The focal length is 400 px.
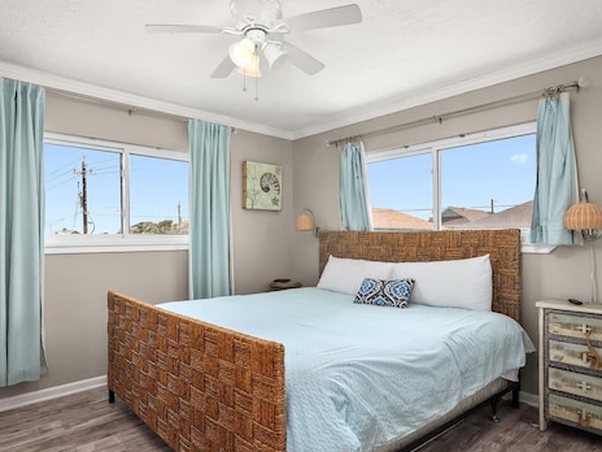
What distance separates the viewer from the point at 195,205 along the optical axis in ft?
12.4

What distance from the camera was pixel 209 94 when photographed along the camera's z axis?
138 inches

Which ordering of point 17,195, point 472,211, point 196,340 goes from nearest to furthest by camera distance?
point 196,340, point 17,195, point 472,211

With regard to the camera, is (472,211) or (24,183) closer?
(24,183)

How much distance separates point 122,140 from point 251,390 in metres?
2.76

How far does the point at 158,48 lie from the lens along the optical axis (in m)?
2.64

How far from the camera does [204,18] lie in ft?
7.53

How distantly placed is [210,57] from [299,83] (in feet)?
2.67

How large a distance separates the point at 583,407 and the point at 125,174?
378cm

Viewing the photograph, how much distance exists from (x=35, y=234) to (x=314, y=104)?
2620mm

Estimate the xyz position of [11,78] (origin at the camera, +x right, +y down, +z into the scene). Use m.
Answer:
(-2.10, -1.06, 2.84)

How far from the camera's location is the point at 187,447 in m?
1.95

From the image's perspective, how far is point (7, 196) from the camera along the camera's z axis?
9.20 ft

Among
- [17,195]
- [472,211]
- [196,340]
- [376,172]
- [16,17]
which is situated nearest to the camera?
[196,340]

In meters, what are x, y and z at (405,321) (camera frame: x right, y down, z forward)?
(0.65, 0.60, 2.52)

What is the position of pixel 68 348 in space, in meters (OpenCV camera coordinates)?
(-1.88, 0.99, 3.09)

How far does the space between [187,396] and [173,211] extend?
2246 millimetres

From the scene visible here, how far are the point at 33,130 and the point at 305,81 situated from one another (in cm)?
212

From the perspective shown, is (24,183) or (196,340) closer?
(196,340)

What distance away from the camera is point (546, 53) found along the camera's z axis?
285 cm

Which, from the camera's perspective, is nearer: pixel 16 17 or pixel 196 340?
pixel 196 340

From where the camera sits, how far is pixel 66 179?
3257 mm

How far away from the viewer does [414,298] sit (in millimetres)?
3172
